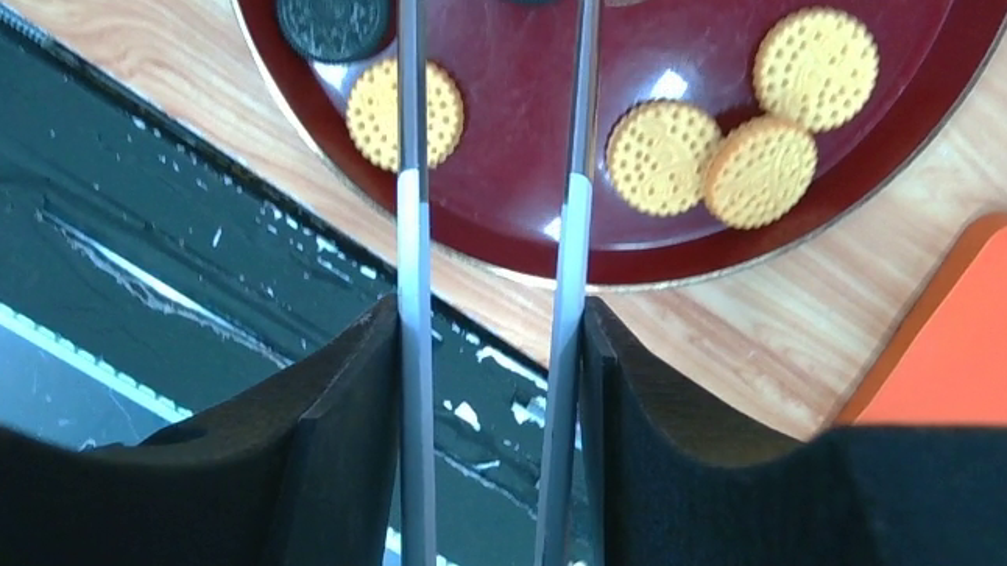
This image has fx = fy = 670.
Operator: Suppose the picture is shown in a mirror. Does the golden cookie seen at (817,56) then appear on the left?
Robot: Yes.
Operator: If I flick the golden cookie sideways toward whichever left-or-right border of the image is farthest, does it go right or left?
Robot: Left.
